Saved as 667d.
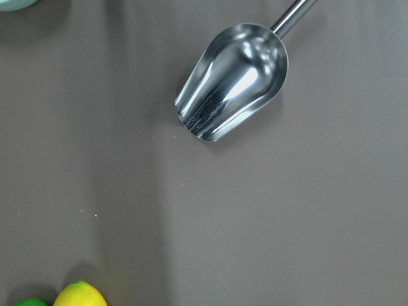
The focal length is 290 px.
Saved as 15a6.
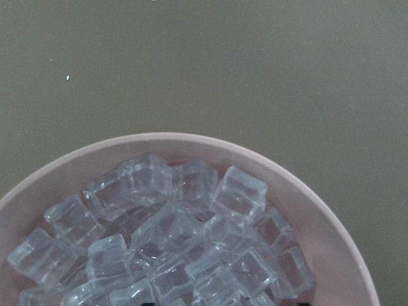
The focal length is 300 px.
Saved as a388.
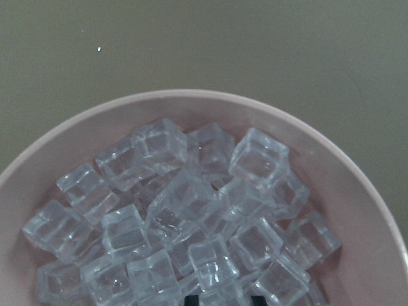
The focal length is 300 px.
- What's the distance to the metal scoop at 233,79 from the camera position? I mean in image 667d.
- Its depth is about 349mm.
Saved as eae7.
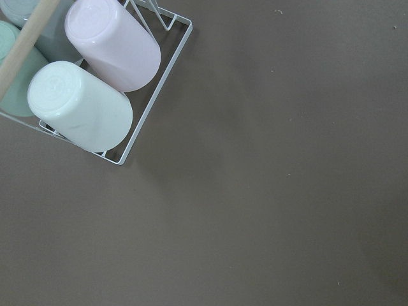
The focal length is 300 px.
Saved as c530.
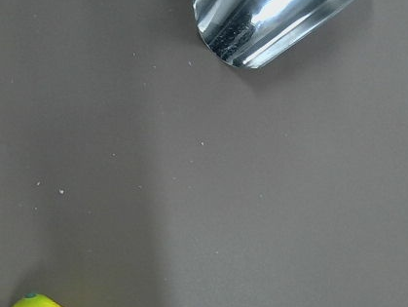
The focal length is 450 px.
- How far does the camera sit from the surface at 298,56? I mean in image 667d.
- Close to 373mm.
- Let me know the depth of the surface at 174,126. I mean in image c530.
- Estimated at 353mm.
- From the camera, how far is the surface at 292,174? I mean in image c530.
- I'd say 352mm.
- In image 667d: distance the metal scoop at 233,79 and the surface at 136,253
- Close to 251mm.
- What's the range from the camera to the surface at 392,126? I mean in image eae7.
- The depth is 388mm.
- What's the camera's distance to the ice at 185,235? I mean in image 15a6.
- The depth is 180mm.
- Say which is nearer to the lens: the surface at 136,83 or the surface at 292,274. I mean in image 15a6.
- It looks like the surface at 292,274 is nearer.
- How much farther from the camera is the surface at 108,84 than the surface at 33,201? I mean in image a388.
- Looks like 76mm.
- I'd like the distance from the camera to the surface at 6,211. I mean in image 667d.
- 382mm.
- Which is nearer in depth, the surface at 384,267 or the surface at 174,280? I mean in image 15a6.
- That would be the surface at 174,280.
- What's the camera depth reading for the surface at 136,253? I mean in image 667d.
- It's 380mm away.
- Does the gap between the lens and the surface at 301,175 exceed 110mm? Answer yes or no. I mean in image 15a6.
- yes
